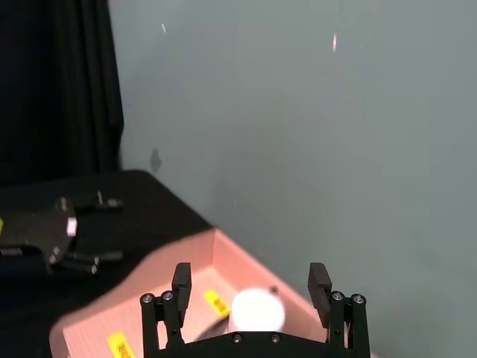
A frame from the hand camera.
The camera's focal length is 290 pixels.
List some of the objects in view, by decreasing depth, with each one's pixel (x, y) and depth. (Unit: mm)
1. black curtain: [61, 111]; 877 mm
2. pink box: [218, 264]; 364 mm
3. white cylinder: [257, 309]; 185 mm

